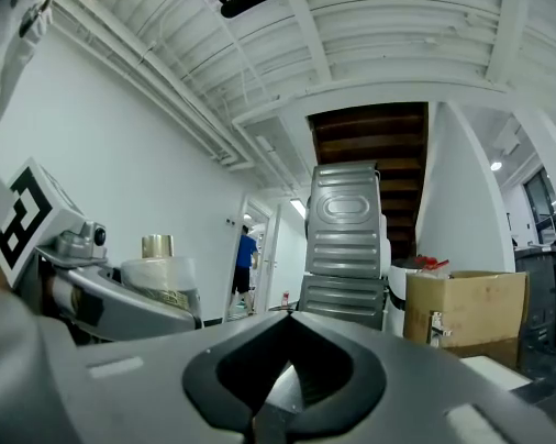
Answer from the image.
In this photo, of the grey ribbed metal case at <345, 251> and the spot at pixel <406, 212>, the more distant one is the spot at pixel <406, 212>.
